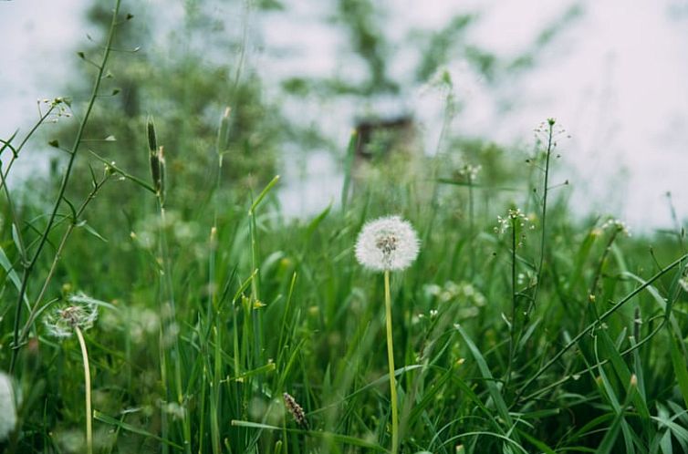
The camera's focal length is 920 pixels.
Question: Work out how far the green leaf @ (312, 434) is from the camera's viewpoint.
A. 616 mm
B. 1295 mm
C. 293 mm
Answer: A

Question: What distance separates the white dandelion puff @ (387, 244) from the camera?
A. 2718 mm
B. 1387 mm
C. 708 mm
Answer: C

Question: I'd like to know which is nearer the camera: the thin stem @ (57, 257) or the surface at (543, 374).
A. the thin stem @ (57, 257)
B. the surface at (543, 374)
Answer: A

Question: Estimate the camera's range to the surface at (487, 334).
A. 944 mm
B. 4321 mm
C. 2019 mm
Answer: A

